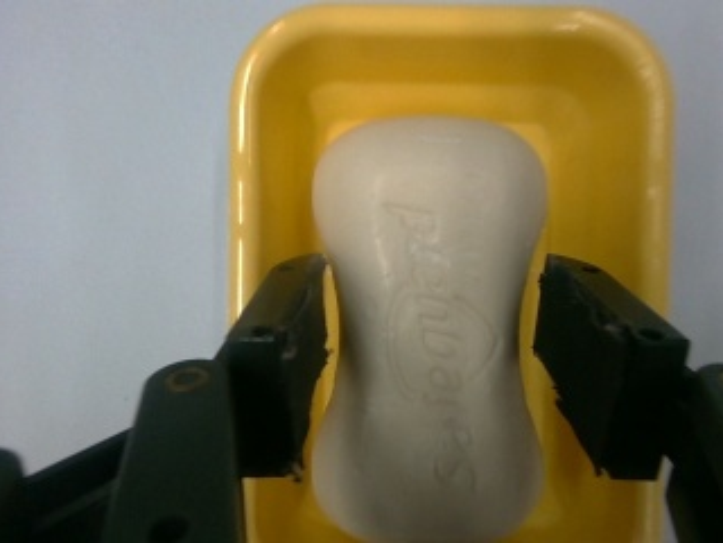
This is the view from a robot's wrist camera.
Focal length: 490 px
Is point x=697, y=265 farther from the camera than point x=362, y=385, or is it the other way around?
Point x=697, y=265
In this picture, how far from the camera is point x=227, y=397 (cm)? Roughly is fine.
6 centimeters
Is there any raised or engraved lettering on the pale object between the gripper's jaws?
Yes, there is lettering on its surface.
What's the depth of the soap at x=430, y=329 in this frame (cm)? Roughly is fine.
8 centimeters
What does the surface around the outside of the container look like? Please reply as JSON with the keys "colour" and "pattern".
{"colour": "pale grey", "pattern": "plain"}
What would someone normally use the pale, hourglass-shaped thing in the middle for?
Washing hands or body
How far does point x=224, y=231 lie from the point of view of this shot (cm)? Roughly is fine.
14 centimeters
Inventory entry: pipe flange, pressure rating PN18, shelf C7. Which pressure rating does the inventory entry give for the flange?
The entry gives a pressure rating of PN18.
